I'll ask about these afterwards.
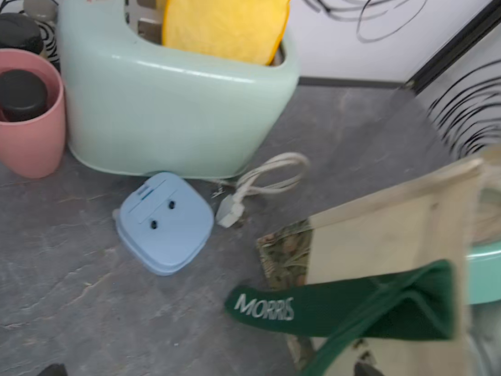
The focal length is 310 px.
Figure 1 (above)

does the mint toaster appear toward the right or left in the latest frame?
left
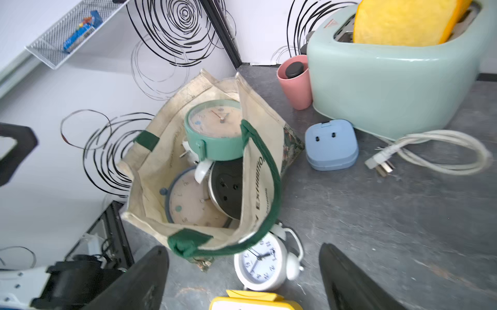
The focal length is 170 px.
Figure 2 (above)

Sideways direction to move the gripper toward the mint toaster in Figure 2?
right
